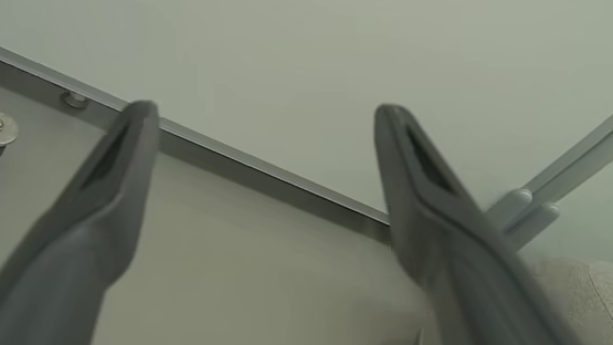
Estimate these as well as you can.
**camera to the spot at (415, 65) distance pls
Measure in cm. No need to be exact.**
71 centimeters

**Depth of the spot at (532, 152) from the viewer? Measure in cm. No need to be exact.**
85 centimeters

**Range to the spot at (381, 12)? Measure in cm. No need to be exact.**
65 centimeters

